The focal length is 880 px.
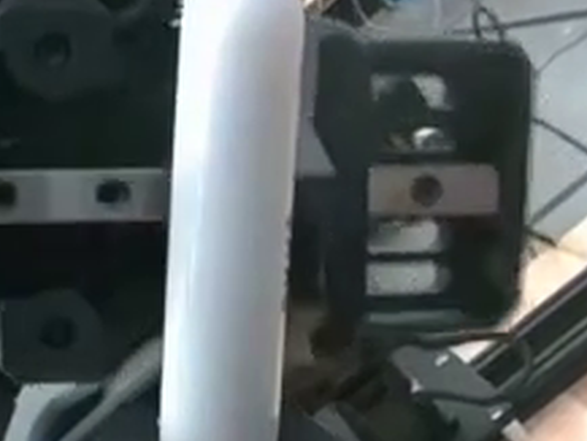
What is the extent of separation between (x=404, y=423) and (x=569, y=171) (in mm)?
2684

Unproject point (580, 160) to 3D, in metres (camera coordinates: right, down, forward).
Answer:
(0.910, -0.186, 3.118)

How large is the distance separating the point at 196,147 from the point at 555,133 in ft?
11.046

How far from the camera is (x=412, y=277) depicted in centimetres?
17.8

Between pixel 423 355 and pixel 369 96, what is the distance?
472 millimetres

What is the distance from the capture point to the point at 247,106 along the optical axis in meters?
0.080

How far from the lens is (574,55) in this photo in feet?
12.361

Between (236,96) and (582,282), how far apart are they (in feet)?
1.955

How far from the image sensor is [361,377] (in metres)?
0.580

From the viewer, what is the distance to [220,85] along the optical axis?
80mm

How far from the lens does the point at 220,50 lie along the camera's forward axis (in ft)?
0.261

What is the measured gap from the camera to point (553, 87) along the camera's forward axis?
3.672 metres

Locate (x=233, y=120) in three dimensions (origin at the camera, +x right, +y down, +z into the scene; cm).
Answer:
(-0.6, -0.9, 8.0)

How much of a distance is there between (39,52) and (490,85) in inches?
3.39

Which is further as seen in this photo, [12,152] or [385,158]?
[385,158]

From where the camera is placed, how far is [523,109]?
7.18 inches

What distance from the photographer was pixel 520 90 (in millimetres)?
182

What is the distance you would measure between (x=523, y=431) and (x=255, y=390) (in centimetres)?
51.6

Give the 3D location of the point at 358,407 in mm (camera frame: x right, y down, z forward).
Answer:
(40, 121, 580)
